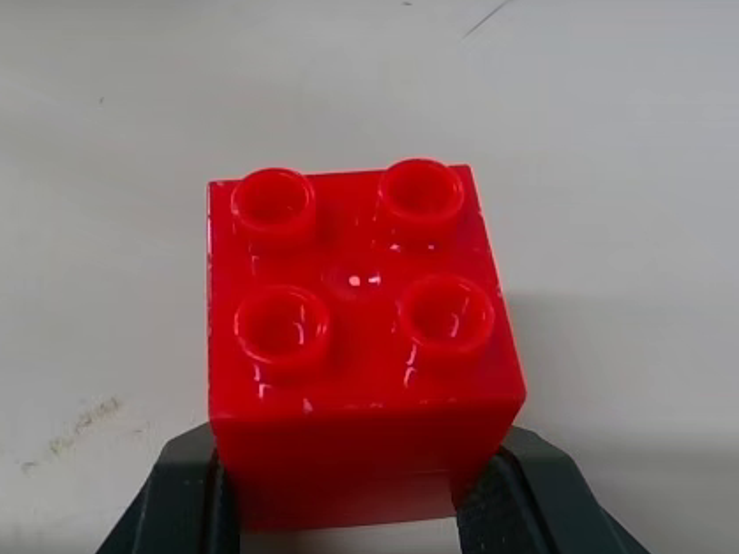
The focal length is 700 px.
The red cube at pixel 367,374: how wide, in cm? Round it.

3 cm

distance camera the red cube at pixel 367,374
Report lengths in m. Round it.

0.07 m

